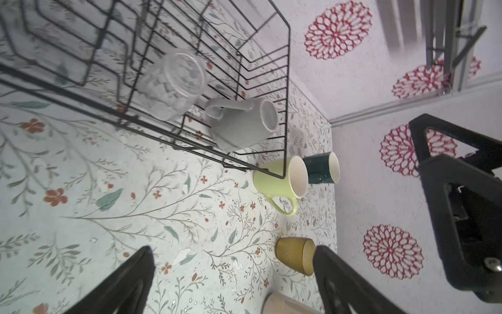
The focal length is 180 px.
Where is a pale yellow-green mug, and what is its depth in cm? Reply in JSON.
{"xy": [290, 188], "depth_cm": 34.5}
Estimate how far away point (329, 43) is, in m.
0.542
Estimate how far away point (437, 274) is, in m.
0.566
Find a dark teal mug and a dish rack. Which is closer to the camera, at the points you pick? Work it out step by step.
Dark teal mug: at (323, 166), depth ≈ 48.5 cm
Dish rack: at (119, 31), depth ≈ 26.4 cm
Depths: 26.4 < 48.5
Answer: dish rack
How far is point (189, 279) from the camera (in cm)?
28.7
